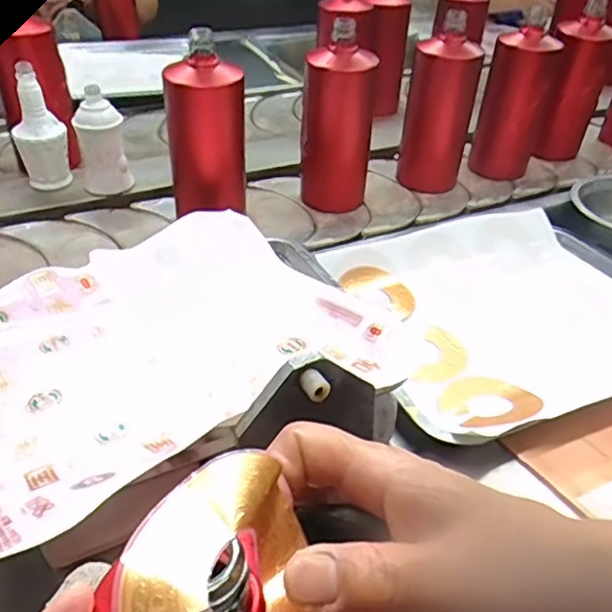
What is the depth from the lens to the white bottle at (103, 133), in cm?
72.7
